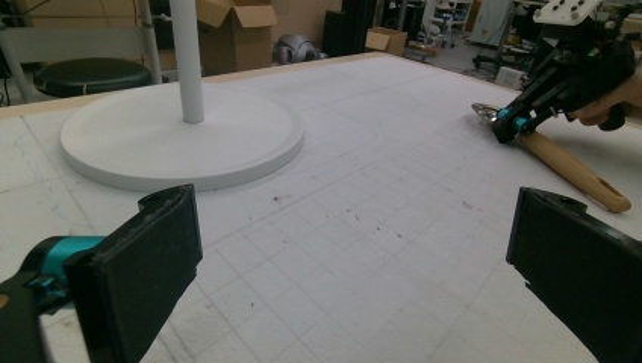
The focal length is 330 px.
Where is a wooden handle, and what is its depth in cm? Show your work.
Location: (567, 162)
Edges: (527, 135), (626, 210)
Span in pixels = √((626 - 527)² + (210 - 135)²) = 124 px
Physical span ≈ 11.0 cm
Depth = focal length × physical span / span in pixels = 330 × 11.0 / 124 = 29.3 cm
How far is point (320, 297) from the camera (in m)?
0.171
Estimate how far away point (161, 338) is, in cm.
14.3
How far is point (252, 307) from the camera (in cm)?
16.1
